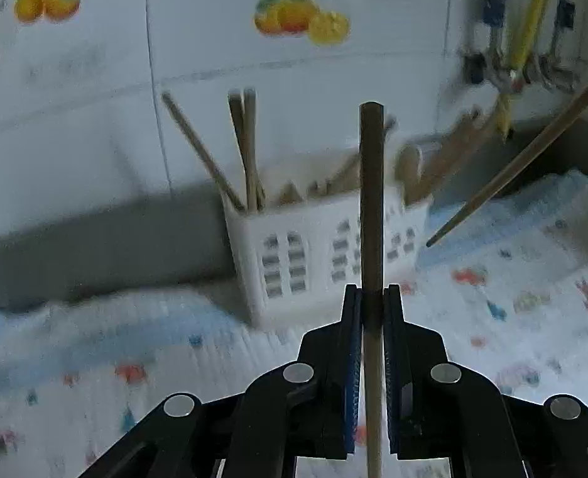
The camera is separated from pixel (x=454, y=262) by 43.0 cm.
Pixel (x=299, y=335) appears at a camera distance of 36.7 cm.
The direct distance between pixel (x=299, y=335) and pixel (x=198, y=61) works out to 27.0 cm.
The camera depth at pixel (x=328, y=127) is 40.4 cm.
The camera sees pixel (x=198, y=61) at a depth of 31.7 cm.
